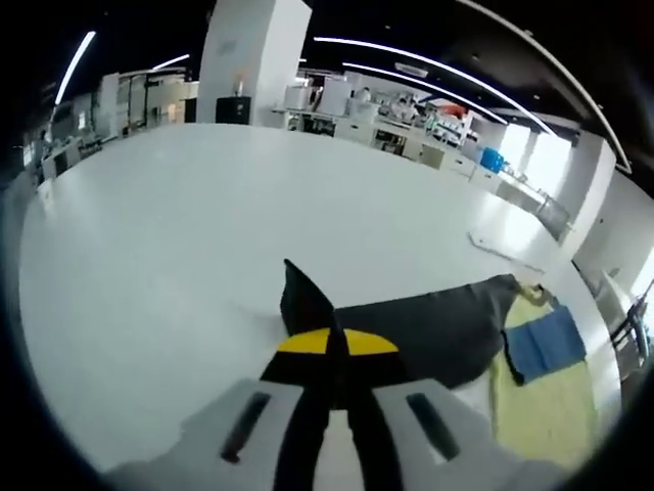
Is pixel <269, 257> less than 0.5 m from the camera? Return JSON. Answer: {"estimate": true}
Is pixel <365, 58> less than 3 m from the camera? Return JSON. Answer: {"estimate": false}
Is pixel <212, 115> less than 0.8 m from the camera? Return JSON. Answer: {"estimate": false}
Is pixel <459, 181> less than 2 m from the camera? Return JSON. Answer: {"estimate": true}
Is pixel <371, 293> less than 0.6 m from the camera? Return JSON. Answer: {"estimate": true}
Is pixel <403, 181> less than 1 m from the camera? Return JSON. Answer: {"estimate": true}
